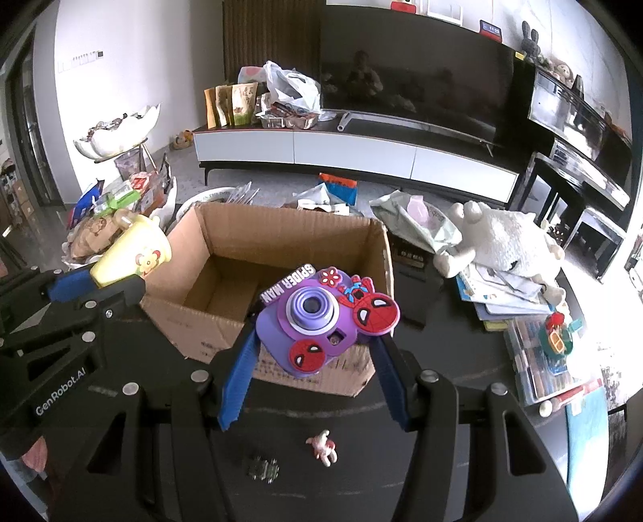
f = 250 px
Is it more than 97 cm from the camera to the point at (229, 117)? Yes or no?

Yes

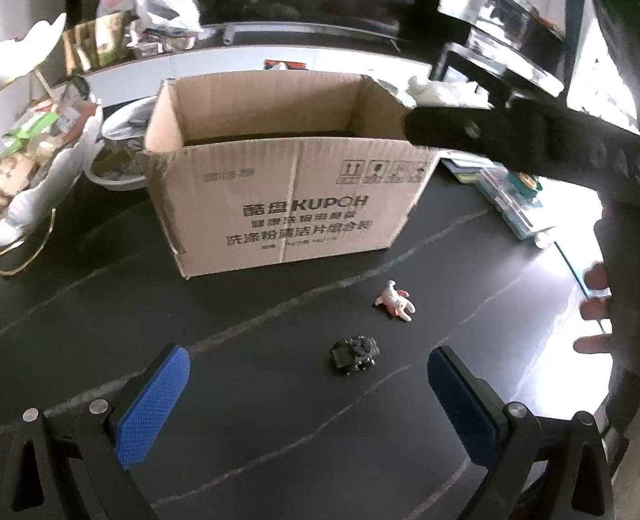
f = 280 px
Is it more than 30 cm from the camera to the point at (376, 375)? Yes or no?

No

